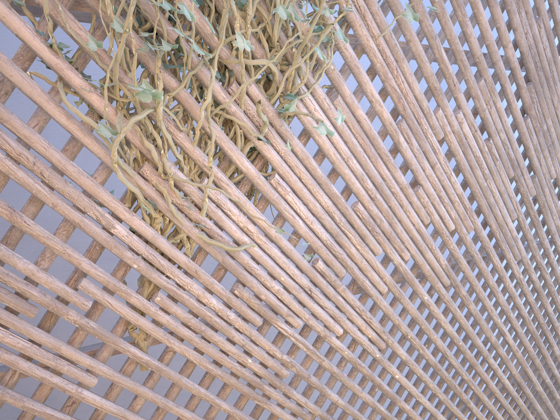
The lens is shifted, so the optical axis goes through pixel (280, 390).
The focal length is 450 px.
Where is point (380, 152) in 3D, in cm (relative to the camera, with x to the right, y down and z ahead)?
(33, -78, 148)

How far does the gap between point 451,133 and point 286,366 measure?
3.43ft

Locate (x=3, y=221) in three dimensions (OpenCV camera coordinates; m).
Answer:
(-1.32, -0.80, 2.14)

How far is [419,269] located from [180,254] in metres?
1.16

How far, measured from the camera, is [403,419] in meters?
3.91

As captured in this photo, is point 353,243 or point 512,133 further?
point 512,133

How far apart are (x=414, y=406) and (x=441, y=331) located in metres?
1.95

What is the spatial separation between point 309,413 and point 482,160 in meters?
1.21

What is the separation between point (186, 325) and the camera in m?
1.32

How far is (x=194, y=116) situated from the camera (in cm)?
111

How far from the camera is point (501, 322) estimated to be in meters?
2.18

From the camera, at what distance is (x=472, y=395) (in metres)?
2.35

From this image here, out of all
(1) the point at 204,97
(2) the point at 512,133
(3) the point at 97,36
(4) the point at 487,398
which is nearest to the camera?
(3) the point at 97,36

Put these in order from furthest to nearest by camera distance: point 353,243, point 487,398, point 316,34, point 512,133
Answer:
point 487,398 > point 512,133 > point 353,243 > point 316,34

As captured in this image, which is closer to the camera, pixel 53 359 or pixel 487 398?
pixel 53 359

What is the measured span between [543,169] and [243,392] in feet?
5.75

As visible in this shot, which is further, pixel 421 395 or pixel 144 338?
pixel 421 395

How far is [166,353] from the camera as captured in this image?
1309 millimetres

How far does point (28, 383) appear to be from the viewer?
2408 millimetres

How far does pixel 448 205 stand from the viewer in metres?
1.73

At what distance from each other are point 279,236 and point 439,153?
76 cm

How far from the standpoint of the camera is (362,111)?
1385mm

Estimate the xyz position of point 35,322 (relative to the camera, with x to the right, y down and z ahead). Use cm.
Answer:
(-127, -36, 233)
